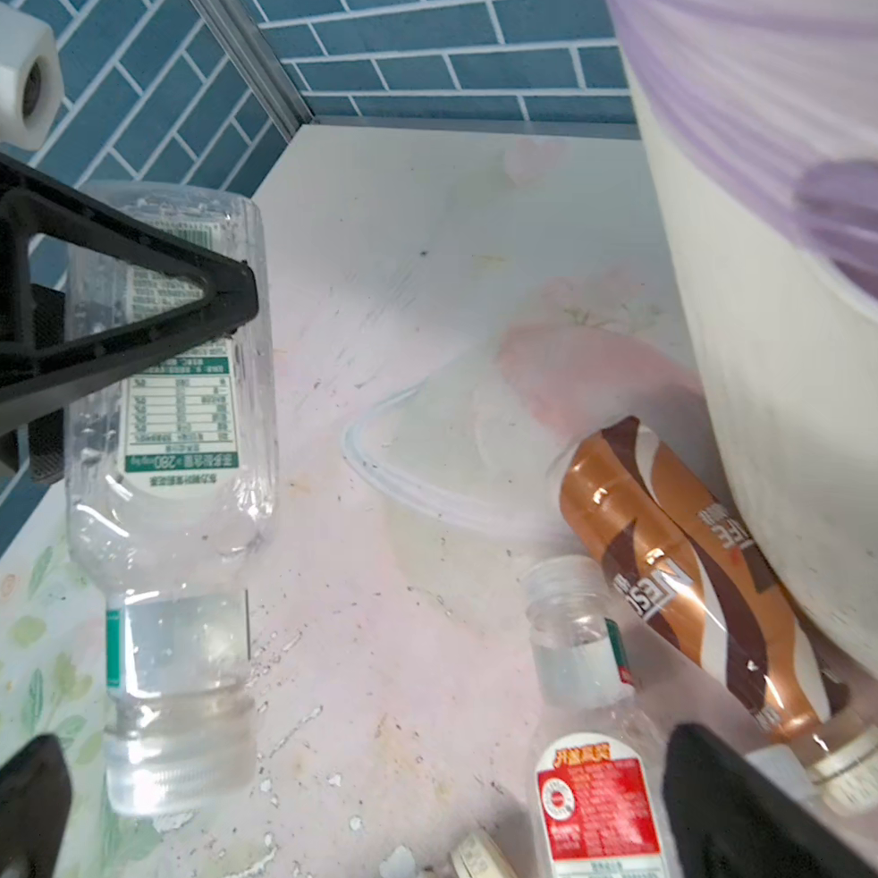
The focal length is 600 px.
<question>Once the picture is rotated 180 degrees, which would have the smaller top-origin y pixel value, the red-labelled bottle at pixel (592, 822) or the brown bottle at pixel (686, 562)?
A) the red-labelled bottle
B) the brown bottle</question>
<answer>A) the red-labelled bottle</answer>
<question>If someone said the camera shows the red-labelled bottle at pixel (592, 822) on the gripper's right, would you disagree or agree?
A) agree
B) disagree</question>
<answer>A) agree</answer>
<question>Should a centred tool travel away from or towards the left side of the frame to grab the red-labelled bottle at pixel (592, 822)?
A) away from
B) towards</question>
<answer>A) away from</answer>
